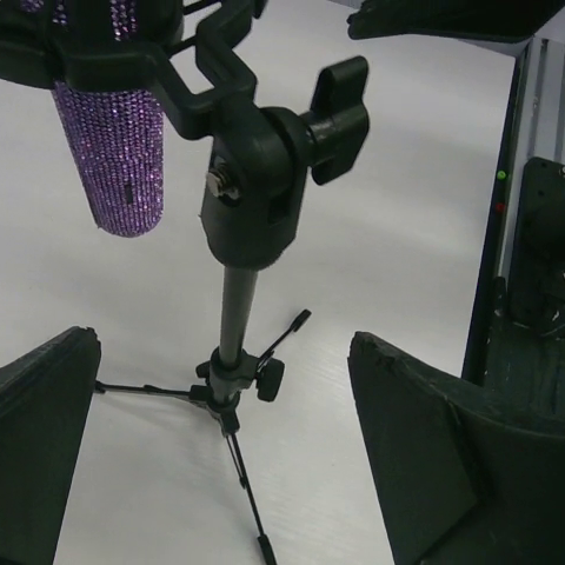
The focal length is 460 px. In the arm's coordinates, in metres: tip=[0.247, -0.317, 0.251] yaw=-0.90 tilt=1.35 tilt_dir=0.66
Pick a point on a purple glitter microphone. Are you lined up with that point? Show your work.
Purple glitter microphone: pixel (112, 128)
Spot straight below the gripper: (222, 341)
Error right in the picture ≈ -0.039 m
Error up in the picture ≈ 0.073 m
Picture right, in the arm's axes = (cos(yaw), sin(yaw)) = (cos(-0.90), sin(-0.90)) = (0.622, -0.783)
Picture up, in the arm's axes = (-sin(yaw), cos(yaw)) = (0.783, 0.622)
Move = error right × picture right + error up × picture up = -0.039 × (0.622, -0.783) + 0.073 × (0.783, 0.622) = (0.033, 0.076) m
New position = tip + move = (0.247, -0.317) + (0.033, 0.076) = (0.280, -0.241) m
Distance to move = √(0.033² + 0.076²) = 0.083 m
Lined up (within 0.02 m)? 0.083 ≥ 0.02, so no
